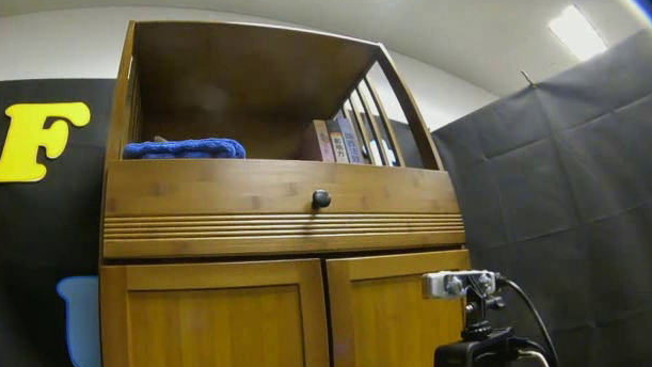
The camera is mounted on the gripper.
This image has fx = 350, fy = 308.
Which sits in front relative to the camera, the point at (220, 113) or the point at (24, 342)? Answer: point at (24, 342)
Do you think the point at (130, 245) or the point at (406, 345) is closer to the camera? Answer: point at (130, 245)
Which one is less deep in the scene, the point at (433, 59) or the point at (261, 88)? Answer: point at (261, 88)
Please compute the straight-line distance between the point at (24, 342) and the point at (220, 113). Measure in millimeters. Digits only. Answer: 891
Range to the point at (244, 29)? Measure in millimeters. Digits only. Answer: 716
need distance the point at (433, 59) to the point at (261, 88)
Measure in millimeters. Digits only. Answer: 2319
